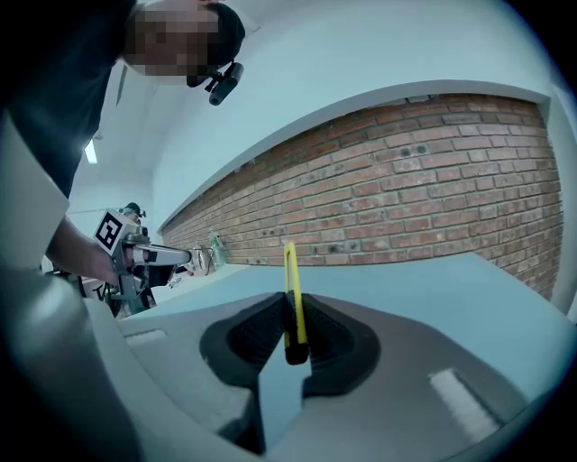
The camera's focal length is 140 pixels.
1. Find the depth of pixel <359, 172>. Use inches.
19.9 in
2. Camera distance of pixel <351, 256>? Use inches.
22.3 in
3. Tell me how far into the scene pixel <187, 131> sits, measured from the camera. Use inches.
39.6 in
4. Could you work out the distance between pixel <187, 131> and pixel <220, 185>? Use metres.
0.802 m
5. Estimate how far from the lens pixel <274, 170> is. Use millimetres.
711 mm
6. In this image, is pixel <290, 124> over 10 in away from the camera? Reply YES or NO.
YES
